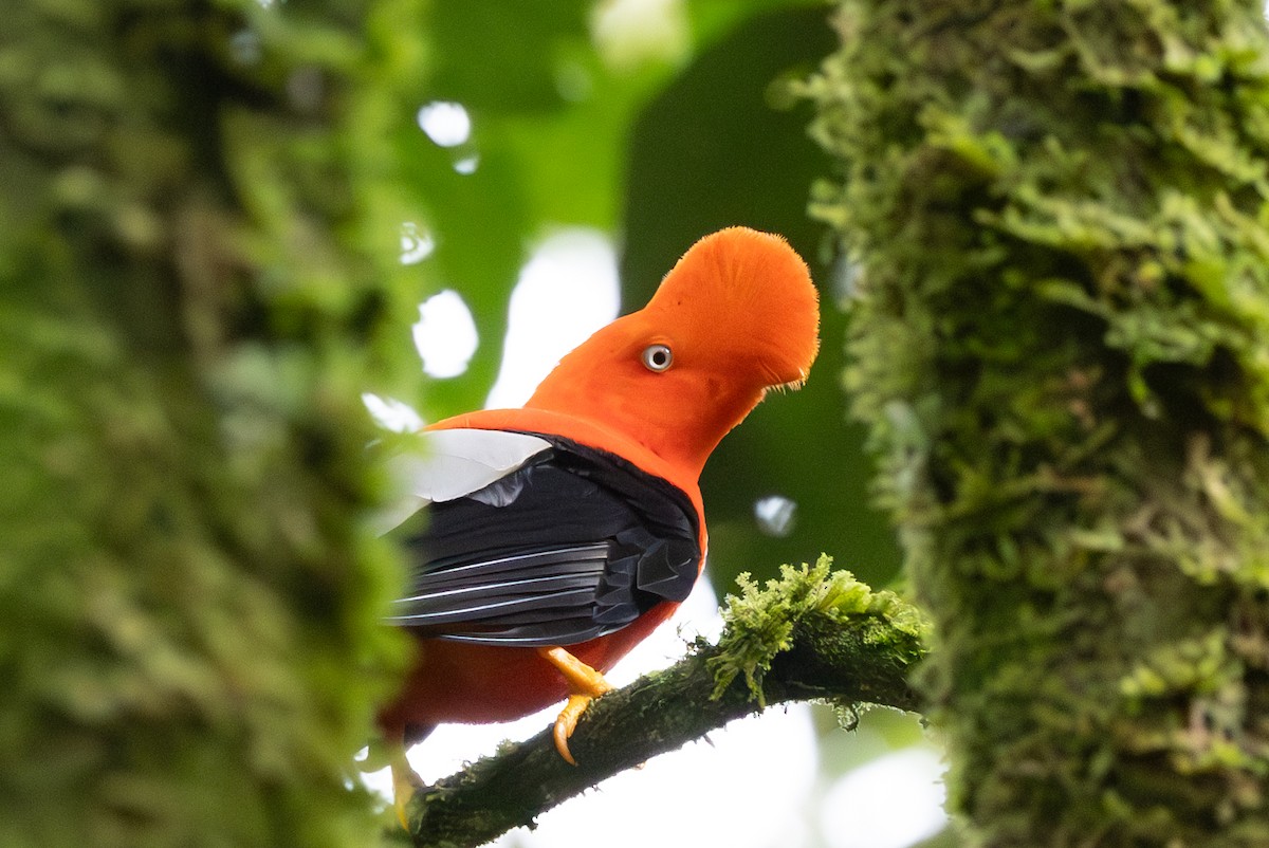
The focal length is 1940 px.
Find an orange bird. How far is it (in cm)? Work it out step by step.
Location: (588, 497)
Opposite edges: (394, 780), (780, 238)
Apparent size = √((780 − 394)² + (780 − 238)²) = 665 px
True size ≈ 24.0 cm
Distance from the camera = focal length × true size ÷ apparent size = 1940 × 24.0 ÷ 665 = 70.0 cm
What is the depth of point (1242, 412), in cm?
38.0
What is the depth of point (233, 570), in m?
0.328
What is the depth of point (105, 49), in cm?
32.9
